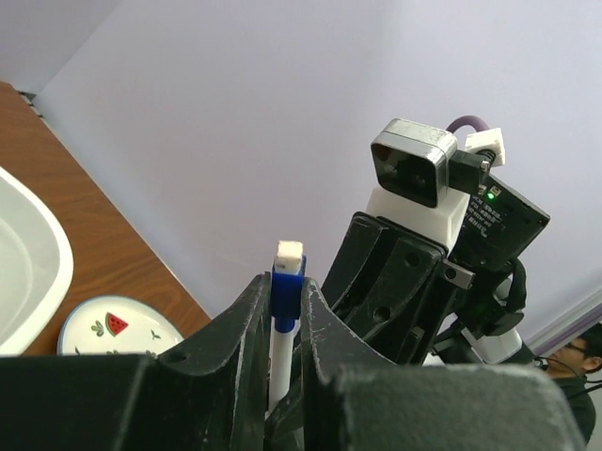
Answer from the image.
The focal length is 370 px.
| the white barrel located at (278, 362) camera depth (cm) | 15.8 |
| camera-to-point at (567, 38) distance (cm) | 64.1 |
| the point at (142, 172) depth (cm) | 76.8 |
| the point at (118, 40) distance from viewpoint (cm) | 74.4 |
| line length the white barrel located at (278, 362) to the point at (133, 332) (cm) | 43.1 |
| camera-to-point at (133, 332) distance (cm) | 51.0 |
